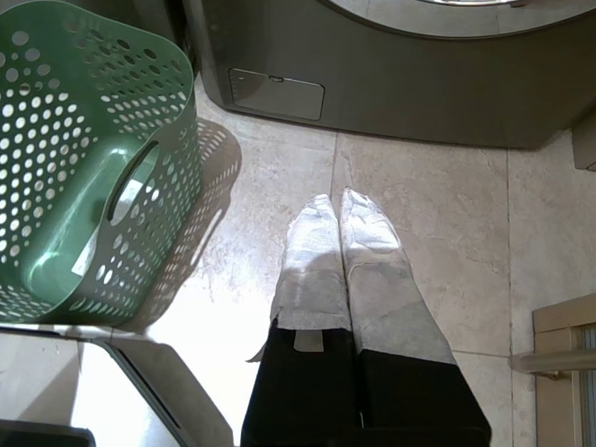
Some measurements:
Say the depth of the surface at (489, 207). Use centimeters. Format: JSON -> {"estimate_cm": 83.8}
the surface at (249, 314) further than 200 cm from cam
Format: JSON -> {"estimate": false}
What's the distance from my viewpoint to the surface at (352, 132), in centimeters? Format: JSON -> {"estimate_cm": 87.6}
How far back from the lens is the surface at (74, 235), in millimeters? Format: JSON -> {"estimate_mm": 796}
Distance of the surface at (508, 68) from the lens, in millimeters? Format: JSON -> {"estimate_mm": 635}
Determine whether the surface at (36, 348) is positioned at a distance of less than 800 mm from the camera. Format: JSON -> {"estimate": true}
